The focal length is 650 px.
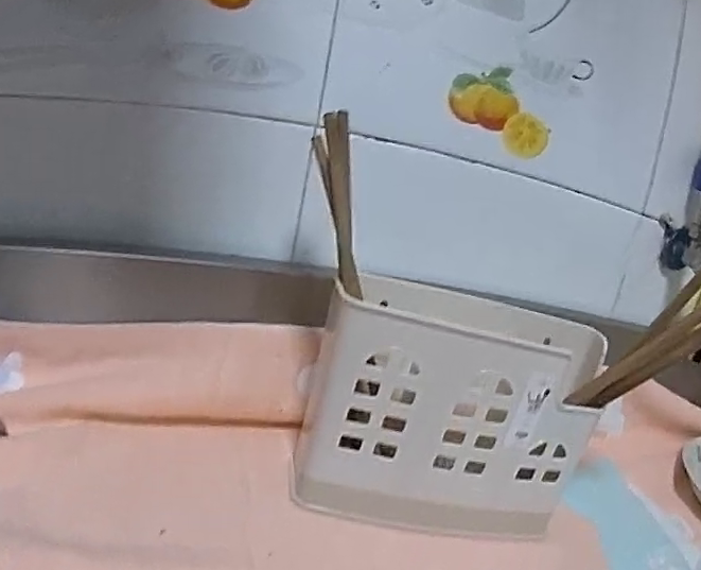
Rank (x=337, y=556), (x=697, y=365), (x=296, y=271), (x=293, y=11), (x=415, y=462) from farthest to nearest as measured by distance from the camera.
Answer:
(x=697, y=365) → (x=296, y=271) → (x=293, y=11) → (x=415, y=462) → (x=337, y=556)

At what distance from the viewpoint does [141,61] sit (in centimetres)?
42.8

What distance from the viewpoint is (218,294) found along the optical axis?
473 millimetres

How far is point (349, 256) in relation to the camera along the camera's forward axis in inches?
15.68

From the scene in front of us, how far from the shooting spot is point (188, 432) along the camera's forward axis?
0.449 meters

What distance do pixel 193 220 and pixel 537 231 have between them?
0.971 ft

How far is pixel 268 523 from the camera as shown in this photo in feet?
1.233

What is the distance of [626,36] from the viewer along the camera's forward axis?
529 millimetres

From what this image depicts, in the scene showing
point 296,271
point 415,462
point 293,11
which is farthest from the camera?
point 296,271

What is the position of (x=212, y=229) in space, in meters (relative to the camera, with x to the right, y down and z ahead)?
(-0.102, -0.043, 0.485)

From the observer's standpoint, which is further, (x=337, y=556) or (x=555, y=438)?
(x=555, y=438)

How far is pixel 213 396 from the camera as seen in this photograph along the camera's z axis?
45.7cm

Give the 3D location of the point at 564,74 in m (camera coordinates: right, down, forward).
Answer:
(0.189, -0.184, 0.524)

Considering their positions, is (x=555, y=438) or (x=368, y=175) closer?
(x=555, y=438)

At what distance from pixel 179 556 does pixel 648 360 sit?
0.305 m

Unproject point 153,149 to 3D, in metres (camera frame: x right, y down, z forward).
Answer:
(-0.137, -0.101, 0.452)

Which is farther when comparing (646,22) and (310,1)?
(646,22)

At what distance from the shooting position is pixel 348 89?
0.480 m

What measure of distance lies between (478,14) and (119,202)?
0.317 metres

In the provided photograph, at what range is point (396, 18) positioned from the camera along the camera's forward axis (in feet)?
1.544

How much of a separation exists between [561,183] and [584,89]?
87 mm

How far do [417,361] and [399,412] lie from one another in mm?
35

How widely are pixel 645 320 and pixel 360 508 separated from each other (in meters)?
0.402
